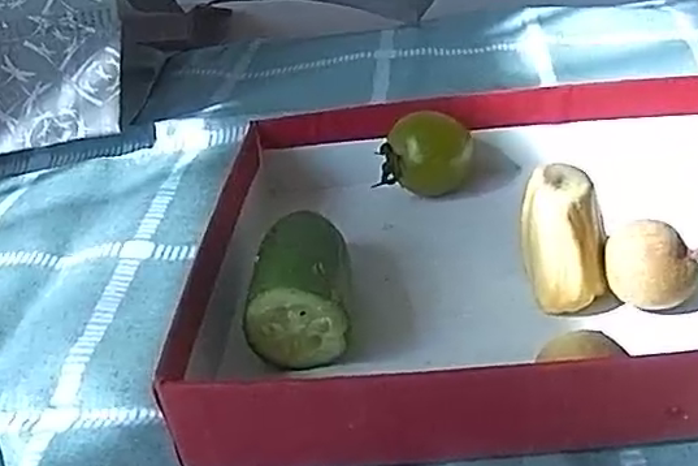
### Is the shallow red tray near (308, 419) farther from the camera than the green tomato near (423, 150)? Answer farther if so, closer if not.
closer

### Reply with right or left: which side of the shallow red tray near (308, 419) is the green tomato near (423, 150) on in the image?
right

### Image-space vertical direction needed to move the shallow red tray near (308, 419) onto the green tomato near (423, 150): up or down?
up

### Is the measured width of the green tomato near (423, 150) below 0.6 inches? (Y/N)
N

